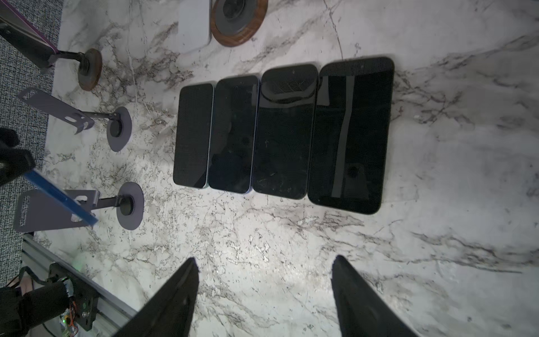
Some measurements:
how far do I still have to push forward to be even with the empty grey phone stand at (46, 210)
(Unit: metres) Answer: 0.152 m
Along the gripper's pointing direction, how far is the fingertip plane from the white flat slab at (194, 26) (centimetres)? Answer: 30.2 cm
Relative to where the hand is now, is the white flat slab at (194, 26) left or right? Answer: left
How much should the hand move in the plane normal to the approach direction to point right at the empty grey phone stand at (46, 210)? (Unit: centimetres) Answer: 30.4 cm left; 9.2 cm down
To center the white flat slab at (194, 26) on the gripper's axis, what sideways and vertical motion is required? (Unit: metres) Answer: 0.104 m left; 0.133 m up
